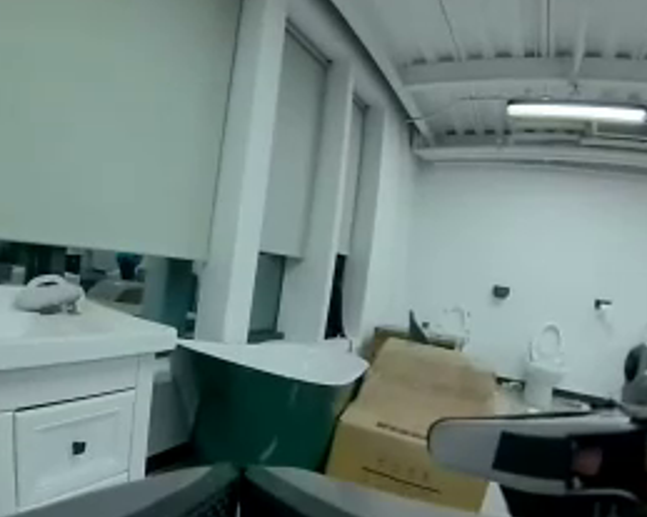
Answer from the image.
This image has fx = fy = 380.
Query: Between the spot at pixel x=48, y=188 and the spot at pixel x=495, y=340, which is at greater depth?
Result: Checking the spot at pixel x=48, y=188 against the spot at pixel x=495, y=340, the farther from the camera turns out to be the spot at pixel x=495, y=340.
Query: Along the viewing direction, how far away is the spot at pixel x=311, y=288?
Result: The estimated depth of the spot at pixel x=311, y=288 from the camera is 2.79 m.
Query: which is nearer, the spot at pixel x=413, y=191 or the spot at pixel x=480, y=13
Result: The spot at pixel x=413, y=191 and the spot at pixel x=480, y=13 differ in depth, and the closer of them is the spot at pixel x=480, y=13.
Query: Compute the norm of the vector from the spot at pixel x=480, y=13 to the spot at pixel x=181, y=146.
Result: The actual distance between the spot at pixel x=480, y=13 and the spot at pixel x=181, y=146 is close to 2.45 m.
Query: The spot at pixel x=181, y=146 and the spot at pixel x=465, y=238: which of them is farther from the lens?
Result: Of the spot at pixel x=181, y=146 and the spot at pixel x=465, y=238, the more remote from the camera is the spot at pixel x=465, y=238.
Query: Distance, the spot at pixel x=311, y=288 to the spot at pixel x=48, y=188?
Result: As the crow flies, the spot at pixel x=311, y=288 to the spot at pixel x=48, y=188 is 1.95 m.
